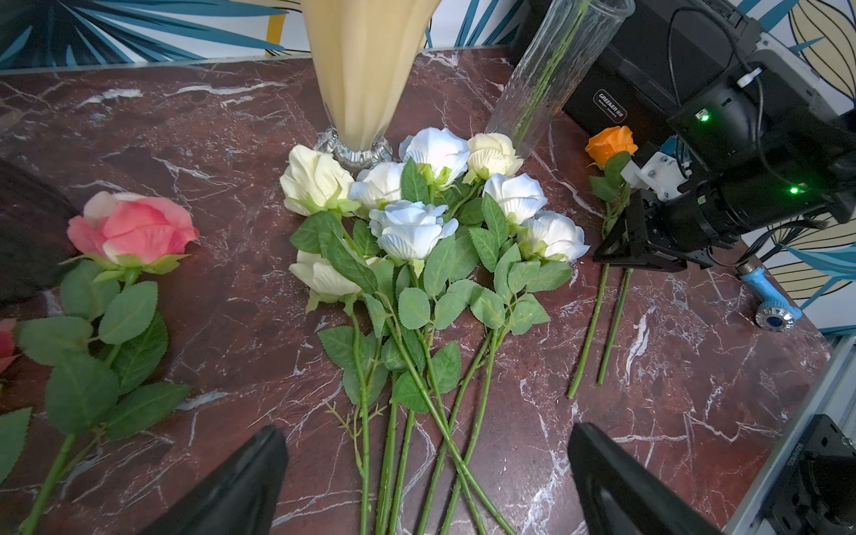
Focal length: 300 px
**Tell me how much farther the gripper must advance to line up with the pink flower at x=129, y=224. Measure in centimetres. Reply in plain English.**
The approach-axis offset between the TCP and the pink flower at x=129, y=224 is 16 centimetres.

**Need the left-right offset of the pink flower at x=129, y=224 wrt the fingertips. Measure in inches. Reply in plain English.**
To be in line with the pink flower at x=129, y=224, the fingertips should slide 9 inches to the left.

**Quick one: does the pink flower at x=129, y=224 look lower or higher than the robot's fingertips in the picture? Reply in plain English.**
The pink flower at x=129, y=224 is higher in the picture.

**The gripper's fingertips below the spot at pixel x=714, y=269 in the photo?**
Yes.

